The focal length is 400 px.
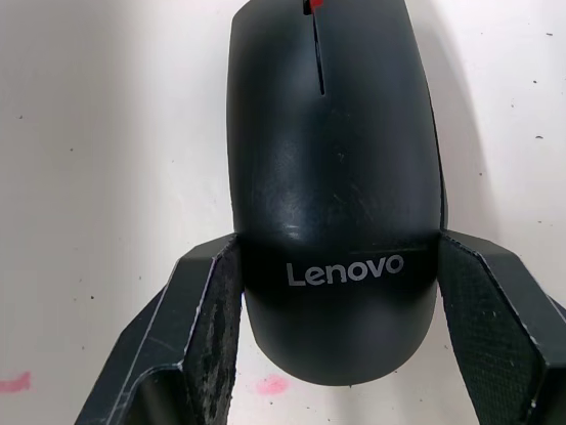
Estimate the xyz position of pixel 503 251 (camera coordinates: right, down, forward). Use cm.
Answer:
(4.2, 0.7, 7.3)

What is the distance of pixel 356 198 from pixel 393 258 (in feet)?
0.05

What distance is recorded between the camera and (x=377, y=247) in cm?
8.5

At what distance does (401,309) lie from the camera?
0.289 feet

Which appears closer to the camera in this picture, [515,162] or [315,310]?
[315,310]

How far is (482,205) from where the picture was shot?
0.392 feet

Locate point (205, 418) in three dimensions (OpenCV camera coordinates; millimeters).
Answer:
(-12, 33, 62)

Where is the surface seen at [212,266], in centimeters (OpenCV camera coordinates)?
(-1.3, 1.0, 7.4)

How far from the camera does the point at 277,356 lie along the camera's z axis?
9.6 cm

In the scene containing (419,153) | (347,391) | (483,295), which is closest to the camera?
(483,295)

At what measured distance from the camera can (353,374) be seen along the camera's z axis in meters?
0.09

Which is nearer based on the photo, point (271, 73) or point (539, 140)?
point (271, 73)

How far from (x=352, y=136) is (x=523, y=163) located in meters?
0.07

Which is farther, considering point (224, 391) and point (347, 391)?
point (347, 391)

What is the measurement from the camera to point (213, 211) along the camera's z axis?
131mm

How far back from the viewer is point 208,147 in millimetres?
135

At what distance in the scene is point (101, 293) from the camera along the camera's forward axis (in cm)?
13.1

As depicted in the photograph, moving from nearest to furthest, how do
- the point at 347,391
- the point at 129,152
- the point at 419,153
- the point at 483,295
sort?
the point at 483,295, the point at 419,153, the point at 347,391, the point at 129,152

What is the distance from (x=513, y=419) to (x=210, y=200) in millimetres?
101

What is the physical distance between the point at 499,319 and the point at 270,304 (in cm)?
4.8

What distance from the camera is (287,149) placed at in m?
0.09

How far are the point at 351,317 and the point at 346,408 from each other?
0.150ft

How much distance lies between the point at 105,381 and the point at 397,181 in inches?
2.66
